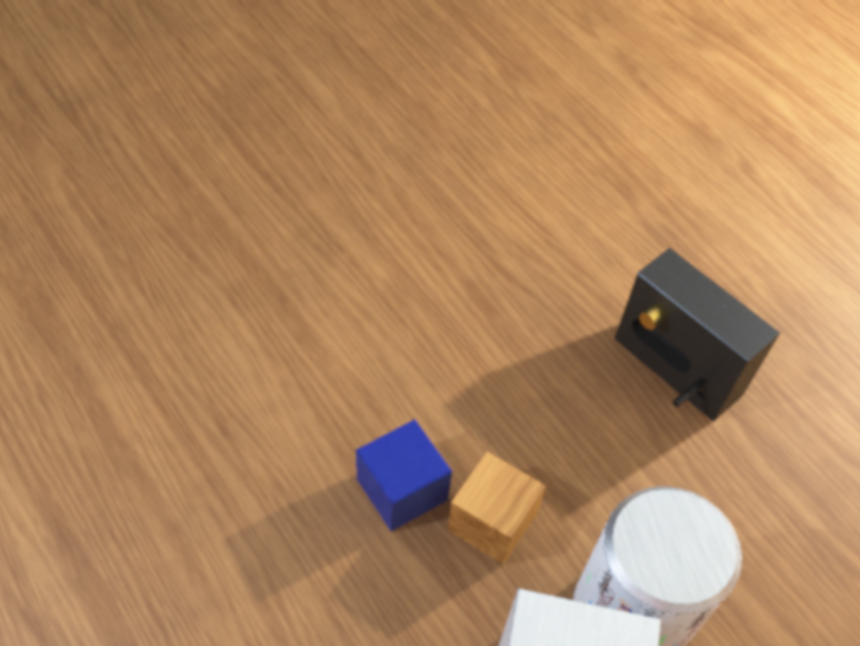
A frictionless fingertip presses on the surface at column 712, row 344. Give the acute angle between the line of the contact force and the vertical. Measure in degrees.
Around 89°.
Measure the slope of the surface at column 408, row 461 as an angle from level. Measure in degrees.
Around 0°.
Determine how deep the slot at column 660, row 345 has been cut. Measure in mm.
Around 12 millimeters.
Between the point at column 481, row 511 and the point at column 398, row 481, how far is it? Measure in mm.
Around 55 millimeters.
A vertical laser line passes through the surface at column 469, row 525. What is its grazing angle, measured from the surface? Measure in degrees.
Around 0°.
